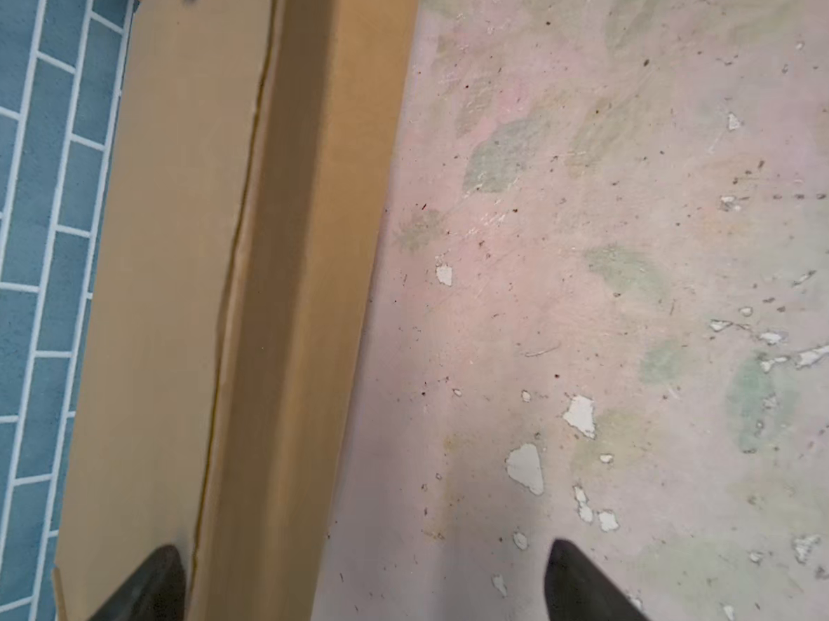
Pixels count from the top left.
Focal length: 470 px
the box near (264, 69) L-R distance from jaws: 0.7 in left
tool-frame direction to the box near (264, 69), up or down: up
